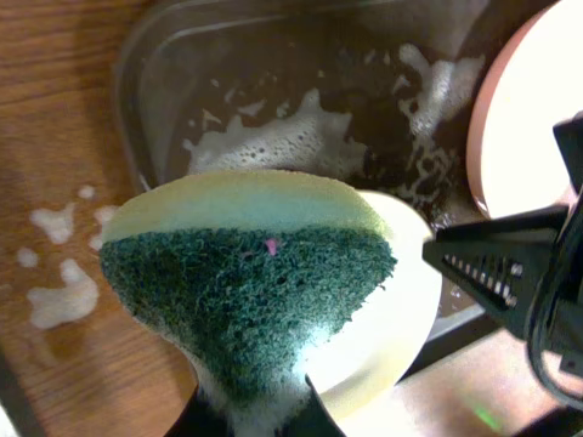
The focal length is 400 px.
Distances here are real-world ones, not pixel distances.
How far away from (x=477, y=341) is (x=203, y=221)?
37.0 centimetres

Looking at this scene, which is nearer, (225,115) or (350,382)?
(225,115)

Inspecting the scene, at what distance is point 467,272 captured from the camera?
0.274m

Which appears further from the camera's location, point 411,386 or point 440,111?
point 411,386

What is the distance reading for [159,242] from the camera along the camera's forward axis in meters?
0.071

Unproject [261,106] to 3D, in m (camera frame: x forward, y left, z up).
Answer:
(0.221, 0.017, 0.063)

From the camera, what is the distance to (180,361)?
25.2 cm

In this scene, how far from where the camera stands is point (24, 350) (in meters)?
0.204

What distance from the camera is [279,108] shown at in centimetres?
22.6

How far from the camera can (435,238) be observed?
31.7 cm

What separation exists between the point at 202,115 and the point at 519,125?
249 mm

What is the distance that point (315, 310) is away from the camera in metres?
0.076

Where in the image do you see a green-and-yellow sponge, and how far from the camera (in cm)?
[252, 285], 7.2 cm

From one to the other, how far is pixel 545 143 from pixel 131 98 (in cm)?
32.4

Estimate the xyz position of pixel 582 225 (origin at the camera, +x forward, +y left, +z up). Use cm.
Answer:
(21.2, -14.8, -0.3)

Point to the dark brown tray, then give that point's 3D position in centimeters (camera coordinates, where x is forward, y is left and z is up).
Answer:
(232,73), at (20.7, 3.2, 7.7)

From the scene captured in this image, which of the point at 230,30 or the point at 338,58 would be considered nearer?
the point at 230,30

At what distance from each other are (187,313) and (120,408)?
0.219 meters

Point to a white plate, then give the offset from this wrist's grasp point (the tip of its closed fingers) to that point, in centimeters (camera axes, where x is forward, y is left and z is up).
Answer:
(402, 317), offset (23.6, -9.9, -4.7)

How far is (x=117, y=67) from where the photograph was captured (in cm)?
18.3
